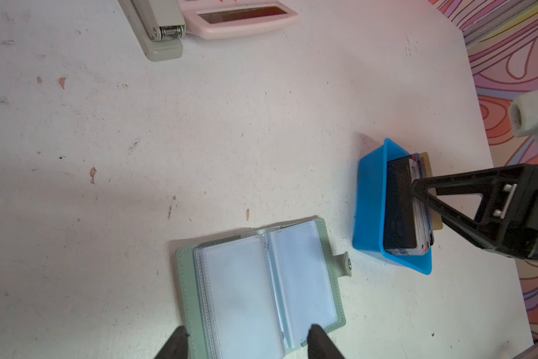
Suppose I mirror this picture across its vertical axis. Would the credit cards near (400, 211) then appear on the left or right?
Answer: Left.
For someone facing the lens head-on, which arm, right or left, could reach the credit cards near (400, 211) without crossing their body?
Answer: Left.
